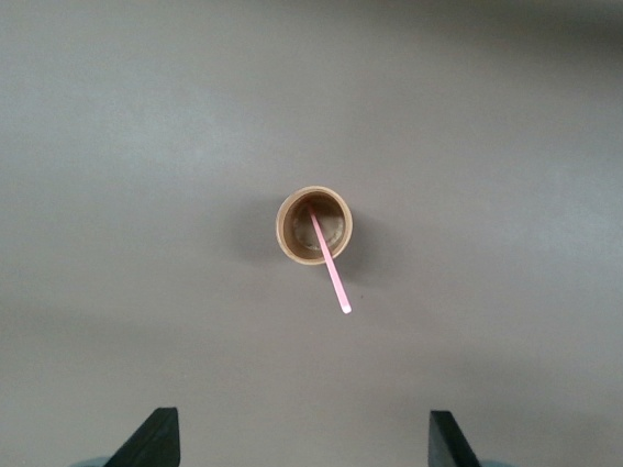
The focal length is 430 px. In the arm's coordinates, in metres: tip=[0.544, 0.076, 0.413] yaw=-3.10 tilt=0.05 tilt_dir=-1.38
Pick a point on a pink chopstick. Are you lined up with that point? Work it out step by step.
Pink chopstick: pixel (345, 304)
Going straight down, the gripper lands at: (328, 288)
Error right in the image ≈ 0.018 m
Error up in the image ≈ 0.010 m, ignoring height (the point only appears below the landing spot because of the viewpoint)
Image right, in the arm's axes = (cos(yaw), sin(yaw)) = (cos(-3.10), sin(-3.10)) = (-0.999, -0.042)
Image up, in the arm's axes = (-sin(yaw), cos(yaw)) = (0.042, -0.999)
Move = error right · image right + error up · image up = 0.018 · (-0.999, -0.042) + 0.010 · (0.042, -0.999) = (-0.018, -0.011) m
Target = tip + move = (0.544, 0.076) + (-0.018, -0.011) = (0.526, 0.065) m
Length of the move = √((-0.018)² + (-0.011)²) = 0.021 m
Lined up (within 0.02 m)? 0.021 ≥ 0.02, so no
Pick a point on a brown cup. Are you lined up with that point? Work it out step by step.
Brown cup: pixel (332, 225)
Going straight down, the gripper lands at: (328, 288)
Error right in the image ≈ 0.007 m
Error up in the image ≈ 0.086 m
Image right, in the arm's axes = (cos(yaw), sin(yaw)) = (cos(-3.10), sin(-3.10)) = (-0.999, -0.042)
Image up, in the arm's axes = (-sin(yaw), cos(yaw)) = (0.042, -0.999)
Move = error right · image right + error up · image up = 0.007 · (-0.999, -0.042) + 0.086 · (0.042, -0.999) = (-0.003, -0.086) m
Target = tip + move = (0.544, 0.076) + (-0.003, -0.086) = (0.541, -0.010) m
Length of the move = √((-0.003)² + (-0.086)²) = 0.086 m
Lined up (within 0.02 m)? 0.086 ≥ 0.02, so no
